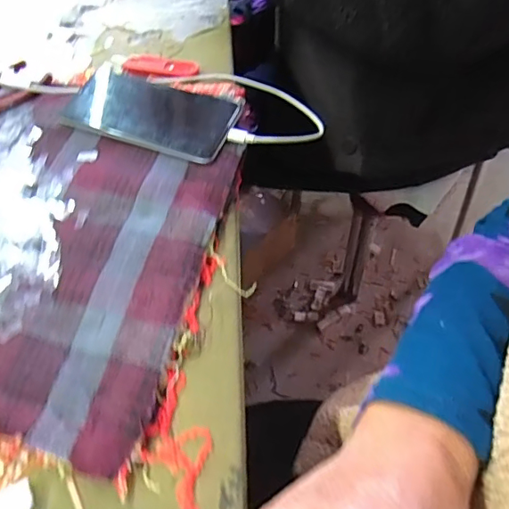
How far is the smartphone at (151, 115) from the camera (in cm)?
46.7
